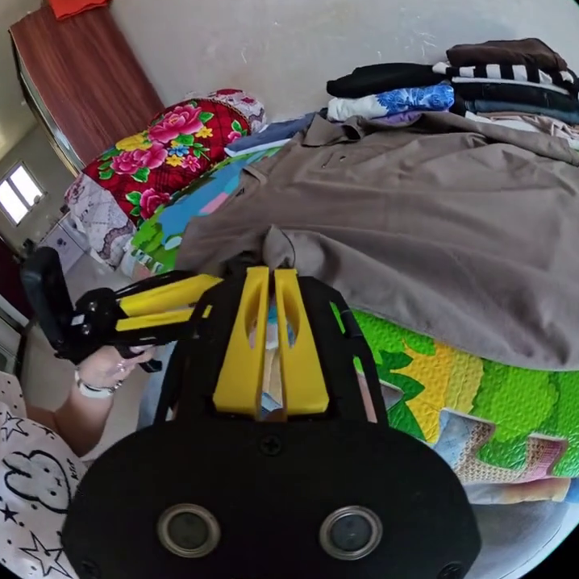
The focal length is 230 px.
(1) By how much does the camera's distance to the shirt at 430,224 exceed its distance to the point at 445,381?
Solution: about 11.8cm
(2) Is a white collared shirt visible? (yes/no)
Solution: no
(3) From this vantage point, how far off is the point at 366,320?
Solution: about 26.6cm
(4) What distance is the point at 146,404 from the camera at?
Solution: about 50.0cm
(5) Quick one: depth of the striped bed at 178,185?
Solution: not in the image
